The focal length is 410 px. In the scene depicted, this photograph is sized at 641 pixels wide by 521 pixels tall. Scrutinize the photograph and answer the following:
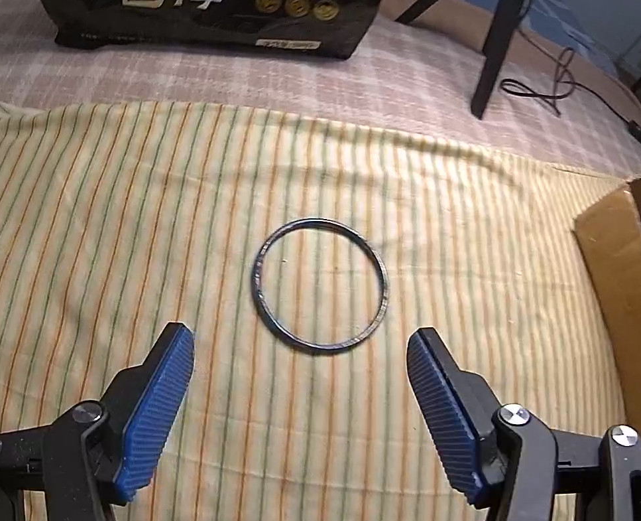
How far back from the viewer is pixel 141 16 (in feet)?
0.708

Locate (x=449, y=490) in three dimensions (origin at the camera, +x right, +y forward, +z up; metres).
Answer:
(0.066, 0.175, -0.116)

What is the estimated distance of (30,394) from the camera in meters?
0.138

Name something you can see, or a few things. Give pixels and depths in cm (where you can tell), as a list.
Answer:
- tripod [508, 2]: 25.3 cm
- box [627, 287]: 22.4 cm
- dark thin bangle [320, 285]
- striped yellow cloth [30, 234]: 16.4 cm

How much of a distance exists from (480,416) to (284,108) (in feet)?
0.720

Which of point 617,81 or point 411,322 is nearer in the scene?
point 411,322

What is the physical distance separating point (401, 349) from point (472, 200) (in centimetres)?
11.7

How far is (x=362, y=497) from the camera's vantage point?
16.5 centimetres

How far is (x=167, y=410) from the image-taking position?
0.294 ft

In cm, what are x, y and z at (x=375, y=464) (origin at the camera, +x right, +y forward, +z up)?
(2.6, 17.3, -9.5)

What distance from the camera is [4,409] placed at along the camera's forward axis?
13.0cm

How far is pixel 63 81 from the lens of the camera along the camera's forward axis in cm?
20.7

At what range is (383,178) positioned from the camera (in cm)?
23.9

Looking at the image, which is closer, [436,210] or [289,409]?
[289,409]

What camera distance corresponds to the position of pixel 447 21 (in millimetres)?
374

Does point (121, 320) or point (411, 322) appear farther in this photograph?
point (411, 322)

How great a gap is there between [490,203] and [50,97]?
29.7 cm

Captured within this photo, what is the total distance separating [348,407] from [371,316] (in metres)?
0.048
